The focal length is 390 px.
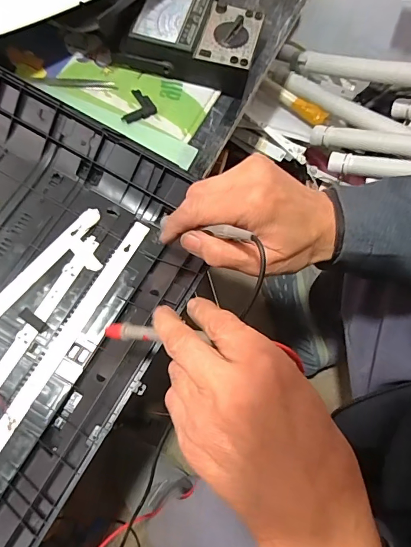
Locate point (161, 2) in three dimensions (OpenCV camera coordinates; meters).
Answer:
(-0.066, -0.356, 0.558)

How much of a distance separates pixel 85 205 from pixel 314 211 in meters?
0.26

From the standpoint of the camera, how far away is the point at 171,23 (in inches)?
21.50

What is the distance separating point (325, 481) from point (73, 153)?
412 millimetres

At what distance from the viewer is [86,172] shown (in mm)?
455

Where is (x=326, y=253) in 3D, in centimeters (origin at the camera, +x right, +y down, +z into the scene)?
(9.3, -1.2, 33.0)

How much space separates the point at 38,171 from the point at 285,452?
40.6cm

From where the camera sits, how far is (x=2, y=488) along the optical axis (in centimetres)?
33.5

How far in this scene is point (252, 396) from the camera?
0.628 ft

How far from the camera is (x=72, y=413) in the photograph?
36.1cm

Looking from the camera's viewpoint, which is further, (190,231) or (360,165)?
(360,165)

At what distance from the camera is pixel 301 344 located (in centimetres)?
65.5

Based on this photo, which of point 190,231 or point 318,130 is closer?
point 190,231

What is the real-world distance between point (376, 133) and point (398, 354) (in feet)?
1.32

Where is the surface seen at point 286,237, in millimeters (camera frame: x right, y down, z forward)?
(55, -22, 295)

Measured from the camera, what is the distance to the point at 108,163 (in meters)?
0.45

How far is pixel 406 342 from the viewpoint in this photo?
0.46 m

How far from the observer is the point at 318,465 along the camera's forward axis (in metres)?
0.19

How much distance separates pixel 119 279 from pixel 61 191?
126mm

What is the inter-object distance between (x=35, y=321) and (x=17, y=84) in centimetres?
27.1

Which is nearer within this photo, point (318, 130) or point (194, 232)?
point (194, 232)
